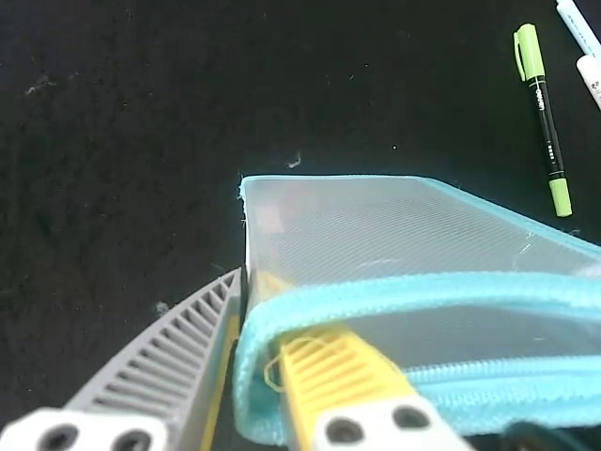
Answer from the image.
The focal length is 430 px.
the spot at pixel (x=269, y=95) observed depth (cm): 29.9
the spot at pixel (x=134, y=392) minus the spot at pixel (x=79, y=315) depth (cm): -19.4
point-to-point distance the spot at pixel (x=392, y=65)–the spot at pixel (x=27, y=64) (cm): 25.7
